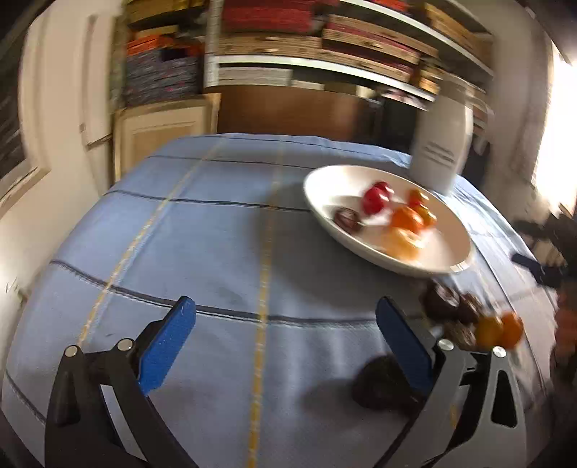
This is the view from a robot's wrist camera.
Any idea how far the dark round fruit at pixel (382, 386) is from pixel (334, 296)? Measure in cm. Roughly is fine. They're about 10 centimetres apart.
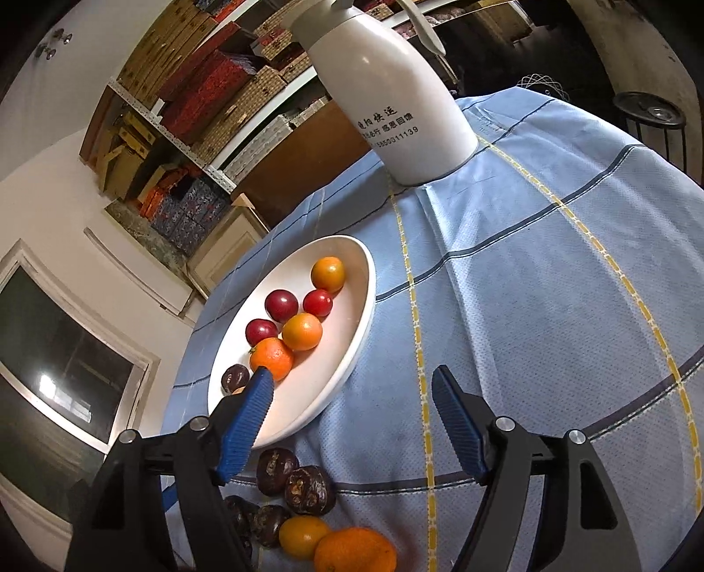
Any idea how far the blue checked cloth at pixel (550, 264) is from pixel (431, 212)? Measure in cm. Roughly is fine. They're about 15 centimetres apart.
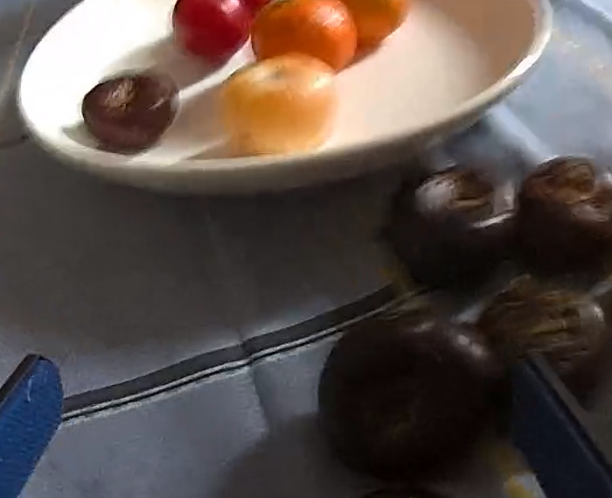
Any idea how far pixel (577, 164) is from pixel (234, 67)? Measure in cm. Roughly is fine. They're about 17 centimetres apart.
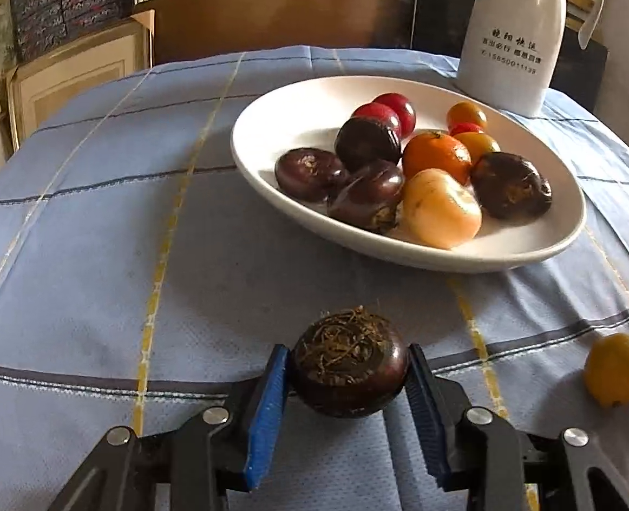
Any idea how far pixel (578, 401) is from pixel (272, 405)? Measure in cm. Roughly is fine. They're about 15 centimetres apart.
